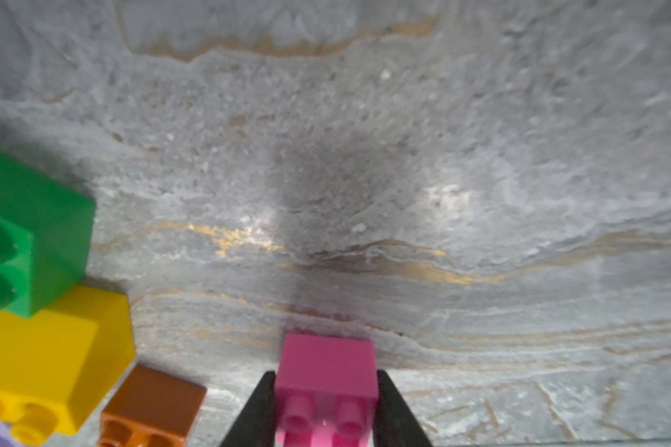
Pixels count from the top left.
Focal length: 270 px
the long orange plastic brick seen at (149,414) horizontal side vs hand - left
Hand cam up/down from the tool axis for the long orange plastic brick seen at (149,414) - down
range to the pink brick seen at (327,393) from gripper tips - 1.6 centimeters
